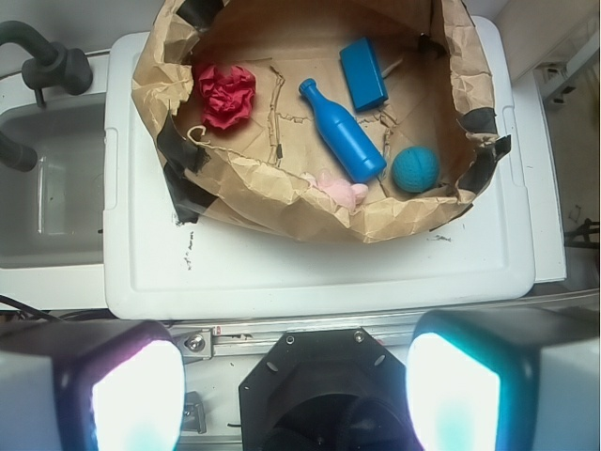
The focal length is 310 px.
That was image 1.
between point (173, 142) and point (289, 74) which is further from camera point (289, 74)
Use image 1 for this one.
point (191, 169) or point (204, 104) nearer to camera point (191, 169)
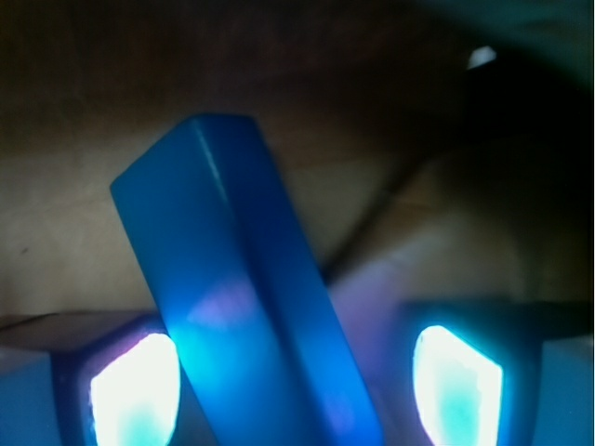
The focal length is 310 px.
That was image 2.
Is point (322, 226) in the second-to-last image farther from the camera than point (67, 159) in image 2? yes
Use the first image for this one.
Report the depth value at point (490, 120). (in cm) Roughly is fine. 20 cm
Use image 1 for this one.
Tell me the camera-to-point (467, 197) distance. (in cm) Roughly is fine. 19 cm
